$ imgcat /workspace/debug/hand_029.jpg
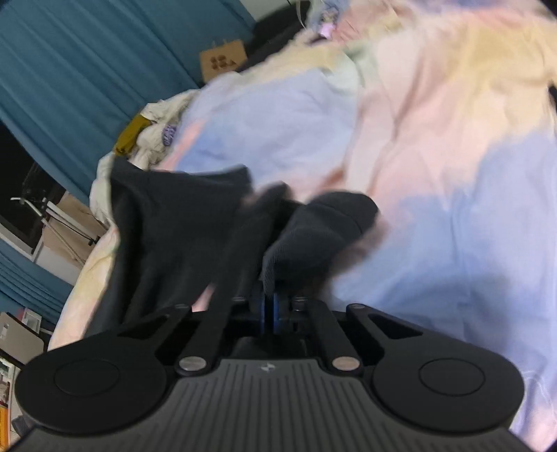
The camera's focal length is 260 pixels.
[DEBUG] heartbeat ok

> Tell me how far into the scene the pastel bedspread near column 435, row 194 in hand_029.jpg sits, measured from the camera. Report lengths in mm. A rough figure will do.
219 millimetres
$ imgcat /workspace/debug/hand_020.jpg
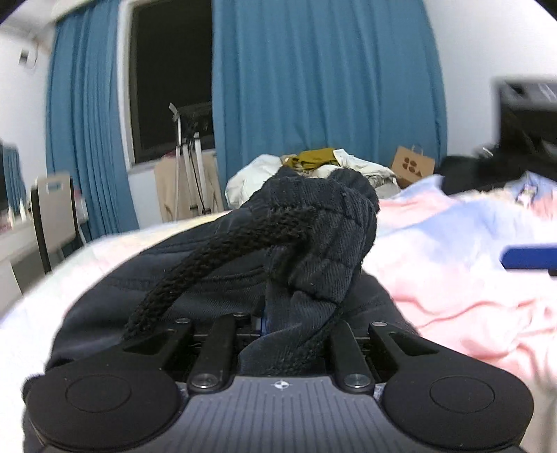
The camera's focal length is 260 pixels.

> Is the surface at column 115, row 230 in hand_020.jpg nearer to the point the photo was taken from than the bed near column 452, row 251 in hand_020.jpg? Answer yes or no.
No
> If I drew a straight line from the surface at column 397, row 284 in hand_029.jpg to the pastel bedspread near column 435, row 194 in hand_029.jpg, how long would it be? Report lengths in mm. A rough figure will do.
103 millimetres
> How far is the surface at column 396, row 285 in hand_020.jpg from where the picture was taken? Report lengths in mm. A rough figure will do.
297 millimetres
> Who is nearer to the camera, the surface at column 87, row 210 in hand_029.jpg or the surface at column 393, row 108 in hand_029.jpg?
The surface at column 393, row 108 in hand_029.jpg
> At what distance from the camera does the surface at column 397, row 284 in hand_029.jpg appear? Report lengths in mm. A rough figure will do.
193 millimetres
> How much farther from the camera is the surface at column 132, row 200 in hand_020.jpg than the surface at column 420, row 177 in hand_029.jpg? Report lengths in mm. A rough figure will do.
1394 millimetres
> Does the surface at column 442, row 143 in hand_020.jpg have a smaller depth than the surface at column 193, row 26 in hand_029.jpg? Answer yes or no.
No
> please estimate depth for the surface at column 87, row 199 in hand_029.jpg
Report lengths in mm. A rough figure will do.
1418 millimetres
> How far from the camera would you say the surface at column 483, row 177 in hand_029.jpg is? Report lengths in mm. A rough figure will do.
187 millimetres
